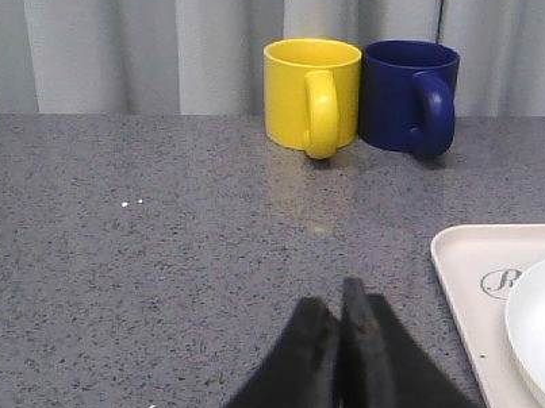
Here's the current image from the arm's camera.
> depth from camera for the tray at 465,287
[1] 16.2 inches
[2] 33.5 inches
[1] 16.2 inches
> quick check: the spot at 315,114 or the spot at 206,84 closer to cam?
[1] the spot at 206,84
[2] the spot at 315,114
[2] the spot at 315,114
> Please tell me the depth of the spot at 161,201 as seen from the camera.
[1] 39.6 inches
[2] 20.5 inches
[2] 20.5 inches
